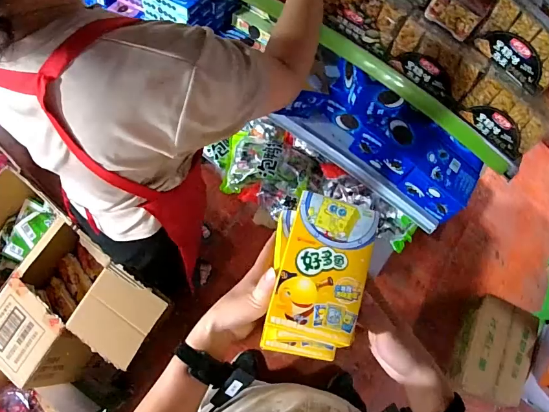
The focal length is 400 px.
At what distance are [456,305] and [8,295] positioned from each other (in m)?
1.645

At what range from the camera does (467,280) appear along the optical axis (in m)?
1.662

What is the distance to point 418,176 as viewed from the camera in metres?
1.051

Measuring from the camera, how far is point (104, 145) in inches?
16.15

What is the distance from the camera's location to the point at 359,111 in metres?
1.068

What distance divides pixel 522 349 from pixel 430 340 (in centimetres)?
49.7

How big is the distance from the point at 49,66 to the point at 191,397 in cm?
41.5

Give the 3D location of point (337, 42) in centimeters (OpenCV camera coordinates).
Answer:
(13.8, -37.2, 84.0)

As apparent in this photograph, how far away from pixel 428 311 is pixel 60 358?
1392 mm

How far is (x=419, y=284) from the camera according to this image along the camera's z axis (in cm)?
161.6

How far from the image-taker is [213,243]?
1672 millimetres

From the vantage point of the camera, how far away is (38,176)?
3.820ft

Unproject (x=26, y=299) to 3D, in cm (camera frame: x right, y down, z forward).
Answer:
(-56.6, 19.7, 75.5)

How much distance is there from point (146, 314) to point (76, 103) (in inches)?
22.08

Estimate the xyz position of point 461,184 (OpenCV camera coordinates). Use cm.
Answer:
(53.7, -7.1, 106.0)

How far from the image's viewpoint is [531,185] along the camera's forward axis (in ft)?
6.493

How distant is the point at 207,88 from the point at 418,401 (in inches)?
17.17

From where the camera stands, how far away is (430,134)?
1046 mm
